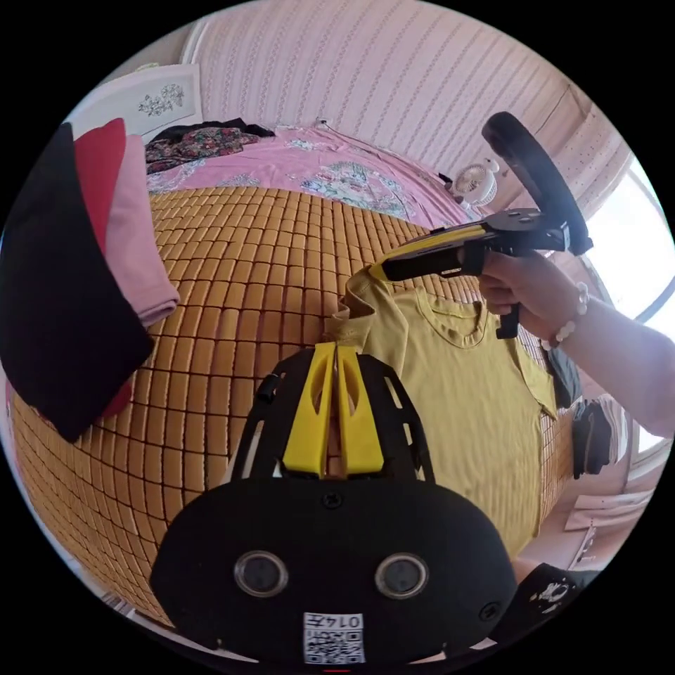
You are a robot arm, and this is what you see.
In this photo, of the bamboo mat at (246,281) and the point at (204,393), the more distant one is the bamboo mat at (246,281).
In this photo, of the deep yellow short sleeve shirt at (457,401) and the point at (226,360), the more distant one is the deep yellow short sleeve shirt at (457,401).
In this photo, of the point at (498,352) and the point at (296,266), the more distant one is the point at (498,352).
In this photo, of the point at (217,219) and the point at (281,451), the more distant one is the point at (217,219).
The camera sees the point at (316,278) at a depth of 0.272 m.
